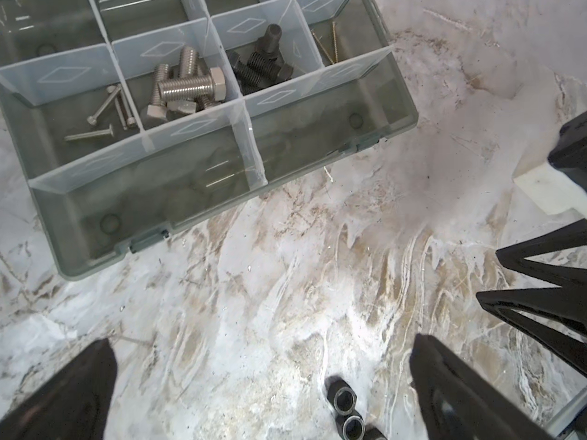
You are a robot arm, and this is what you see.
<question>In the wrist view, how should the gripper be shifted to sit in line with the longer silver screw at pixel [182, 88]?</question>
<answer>Left: 0.059 metres, up: 0.038 metres.</answer>
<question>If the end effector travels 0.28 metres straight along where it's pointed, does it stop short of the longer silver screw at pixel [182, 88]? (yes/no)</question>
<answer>No.</answer>
